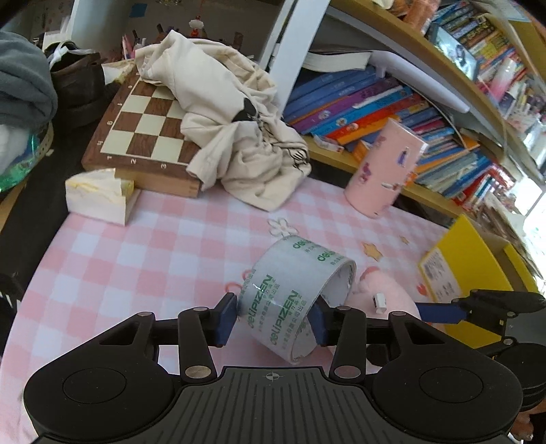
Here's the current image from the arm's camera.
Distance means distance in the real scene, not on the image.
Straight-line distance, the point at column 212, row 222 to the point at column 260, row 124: 144 millimetres.
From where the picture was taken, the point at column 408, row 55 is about 383 millimetres away.
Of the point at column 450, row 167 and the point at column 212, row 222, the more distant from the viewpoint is the point at column 450, row 167.
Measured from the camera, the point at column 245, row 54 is 452 millimetres away.
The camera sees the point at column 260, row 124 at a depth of 313 millimetres.
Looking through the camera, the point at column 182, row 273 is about 225 millimetres away.
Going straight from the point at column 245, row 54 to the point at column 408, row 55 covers 353 millimetres.
